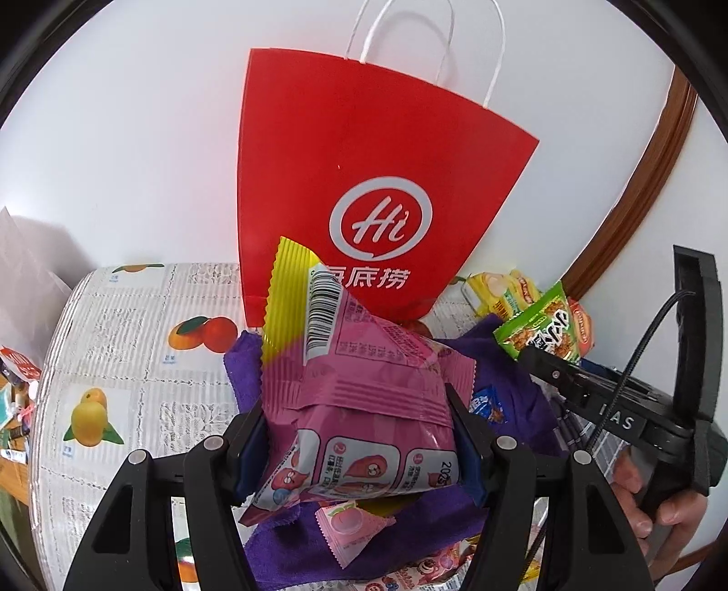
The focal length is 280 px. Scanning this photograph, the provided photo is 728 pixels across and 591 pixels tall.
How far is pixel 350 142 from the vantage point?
0.15m

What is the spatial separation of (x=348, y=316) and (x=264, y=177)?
128 millimetres

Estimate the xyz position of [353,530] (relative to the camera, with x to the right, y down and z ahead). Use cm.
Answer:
(-0.5, 15.3, 15.6)

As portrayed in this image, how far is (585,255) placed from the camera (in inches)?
19.32

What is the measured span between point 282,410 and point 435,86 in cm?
19.2

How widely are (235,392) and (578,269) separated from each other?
0.72m

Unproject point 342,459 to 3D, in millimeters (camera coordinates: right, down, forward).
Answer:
(-5, 41, 72)

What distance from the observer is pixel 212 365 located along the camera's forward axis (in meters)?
0.25

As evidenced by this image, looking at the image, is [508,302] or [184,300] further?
[508,302]

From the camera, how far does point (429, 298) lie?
0.32 meters

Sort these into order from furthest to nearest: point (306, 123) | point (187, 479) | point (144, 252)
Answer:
point (144, 252)
point (306, 123)
point (187, 479)

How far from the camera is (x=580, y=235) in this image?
0.45 m

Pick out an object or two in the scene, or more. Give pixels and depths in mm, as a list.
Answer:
- purple cloth [509,391]: 318 mm
- red paper bag [364,182]: 179 mm
- pink snack pack [364,409]: 79 mm

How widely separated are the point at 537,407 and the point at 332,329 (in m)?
0.31

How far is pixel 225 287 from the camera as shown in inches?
12.72

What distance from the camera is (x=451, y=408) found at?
94mm

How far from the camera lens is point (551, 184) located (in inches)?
13.42

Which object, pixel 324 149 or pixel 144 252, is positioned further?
pixel 144 252
